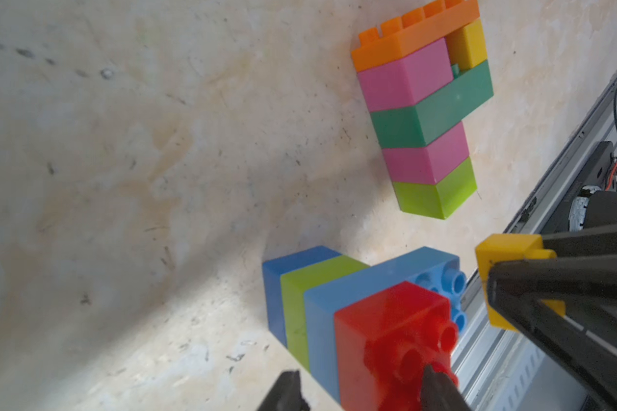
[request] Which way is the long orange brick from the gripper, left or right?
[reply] Right.
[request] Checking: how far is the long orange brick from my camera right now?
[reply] 14.1 centimeters.
